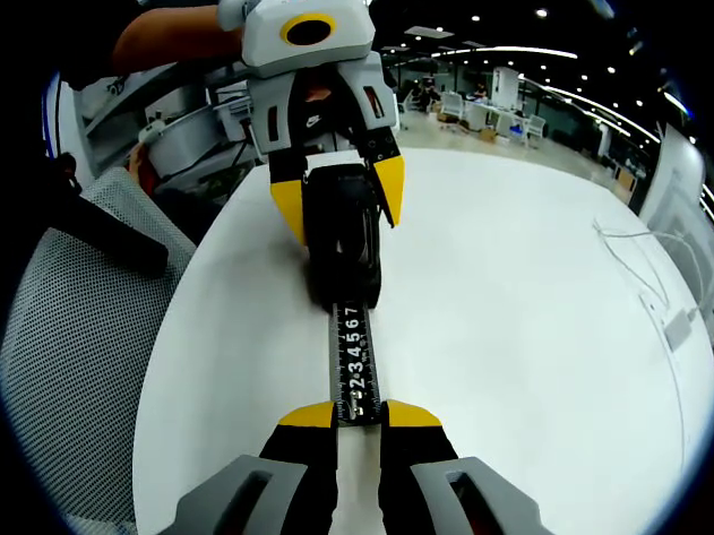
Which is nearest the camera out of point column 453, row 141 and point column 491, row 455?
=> point column 491, row 455
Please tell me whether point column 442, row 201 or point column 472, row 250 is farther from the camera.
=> point column 442, row 201
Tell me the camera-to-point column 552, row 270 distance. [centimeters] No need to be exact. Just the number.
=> 18
